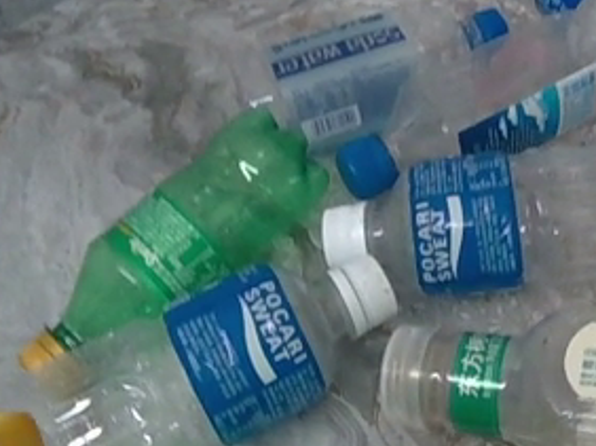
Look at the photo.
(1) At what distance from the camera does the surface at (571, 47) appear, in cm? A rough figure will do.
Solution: The surface at (571, 47) sits about 43 cm away.
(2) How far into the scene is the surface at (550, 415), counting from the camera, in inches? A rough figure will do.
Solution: 11 in, roughly.
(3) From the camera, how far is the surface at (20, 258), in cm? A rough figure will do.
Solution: Looks like 48 cm.
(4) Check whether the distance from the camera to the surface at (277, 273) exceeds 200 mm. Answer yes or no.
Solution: Yes
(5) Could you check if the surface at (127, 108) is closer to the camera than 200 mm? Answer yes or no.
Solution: No
